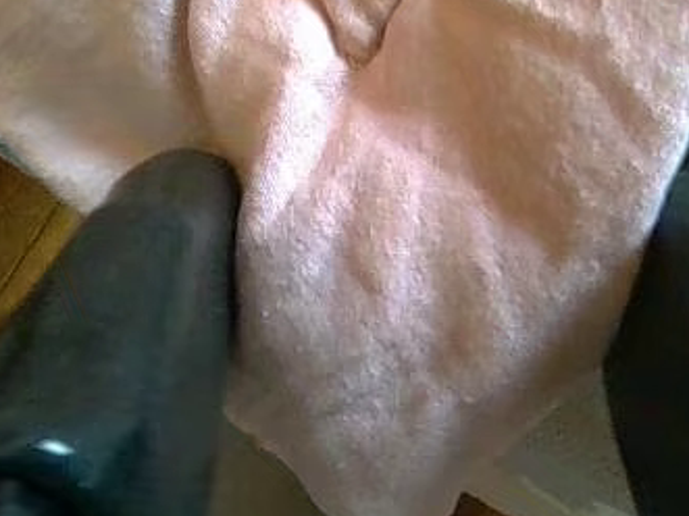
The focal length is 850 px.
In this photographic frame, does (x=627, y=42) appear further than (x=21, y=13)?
No

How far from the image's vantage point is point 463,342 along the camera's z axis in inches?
3.06

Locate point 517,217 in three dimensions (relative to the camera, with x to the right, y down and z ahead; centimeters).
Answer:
(1.5, -0.4, 7.5)

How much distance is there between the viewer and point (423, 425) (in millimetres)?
82

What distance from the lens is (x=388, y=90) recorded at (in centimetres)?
8.5

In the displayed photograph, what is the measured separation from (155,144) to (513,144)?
4.8cm

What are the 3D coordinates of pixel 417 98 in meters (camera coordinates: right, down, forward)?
(0.007, -0.016, 0.083)

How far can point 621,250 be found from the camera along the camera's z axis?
0.070 meters

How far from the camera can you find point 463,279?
77 mm

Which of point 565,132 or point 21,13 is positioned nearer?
point 565,132

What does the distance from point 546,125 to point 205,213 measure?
32 mm

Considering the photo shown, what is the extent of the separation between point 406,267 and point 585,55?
25 mm

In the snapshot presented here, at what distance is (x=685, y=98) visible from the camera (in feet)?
0.228

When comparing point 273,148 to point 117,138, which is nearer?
point 273,148

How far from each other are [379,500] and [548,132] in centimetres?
4.2

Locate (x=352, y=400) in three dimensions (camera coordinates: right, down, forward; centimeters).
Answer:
(0.1, 1.4, 8.2)

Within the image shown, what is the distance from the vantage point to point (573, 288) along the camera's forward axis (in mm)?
73

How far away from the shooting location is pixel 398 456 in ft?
0.277

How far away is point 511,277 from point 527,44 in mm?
21

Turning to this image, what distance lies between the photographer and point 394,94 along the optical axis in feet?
0.276
